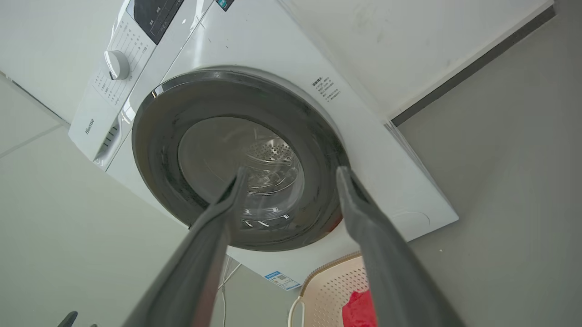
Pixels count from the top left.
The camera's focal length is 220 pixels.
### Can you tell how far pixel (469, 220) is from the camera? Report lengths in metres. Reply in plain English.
0.552 metres.

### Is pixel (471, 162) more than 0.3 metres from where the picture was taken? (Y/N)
Y.

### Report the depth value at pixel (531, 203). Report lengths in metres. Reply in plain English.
Pixel (531, 203) sits about 0.475 metres away.

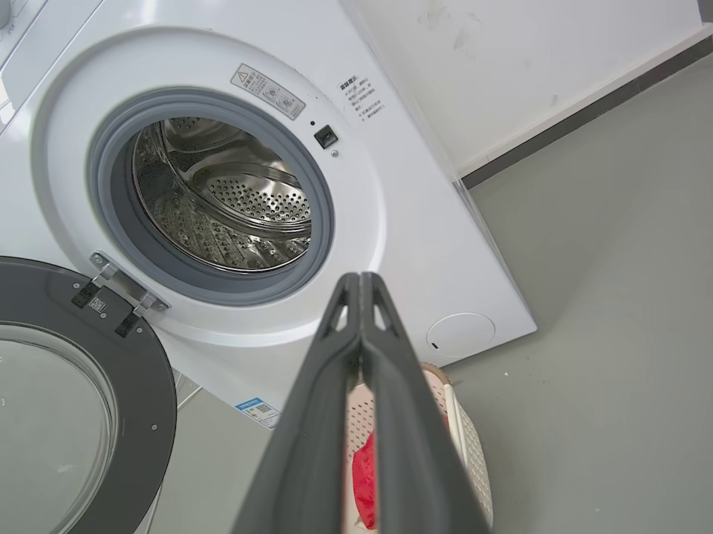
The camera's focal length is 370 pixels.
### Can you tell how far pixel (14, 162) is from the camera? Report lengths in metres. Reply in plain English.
0.461 metres.

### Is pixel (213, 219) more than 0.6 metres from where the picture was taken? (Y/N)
Y.

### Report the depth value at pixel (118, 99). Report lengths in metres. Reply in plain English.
Pixel (118, 99) sits about 0.422 metres away.

